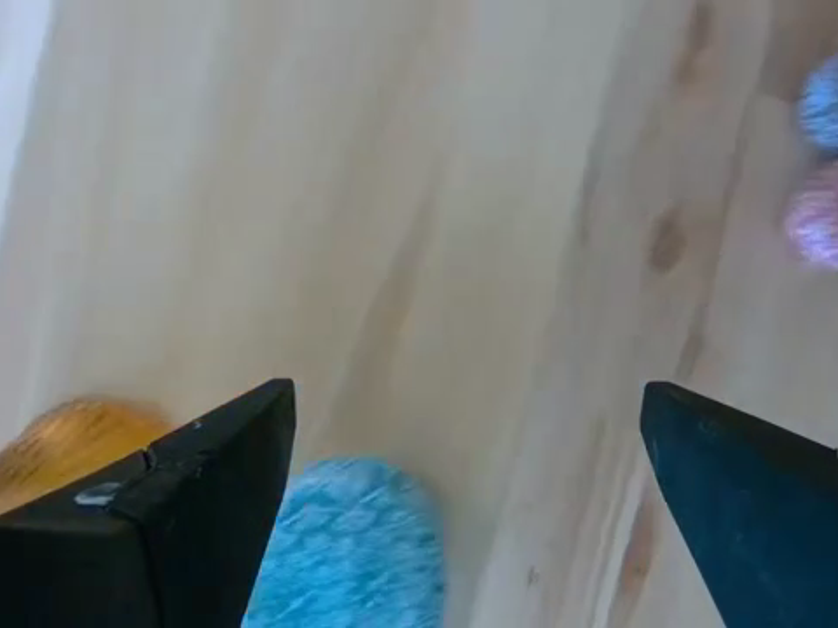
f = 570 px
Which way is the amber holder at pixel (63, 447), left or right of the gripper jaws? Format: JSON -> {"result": "left"}
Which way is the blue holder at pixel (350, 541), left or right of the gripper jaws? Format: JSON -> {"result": "left"}
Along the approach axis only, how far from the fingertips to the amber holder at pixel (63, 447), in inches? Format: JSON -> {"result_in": 2.3}
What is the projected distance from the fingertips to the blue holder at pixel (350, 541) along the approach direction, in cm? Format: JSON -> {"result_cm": 2.8}
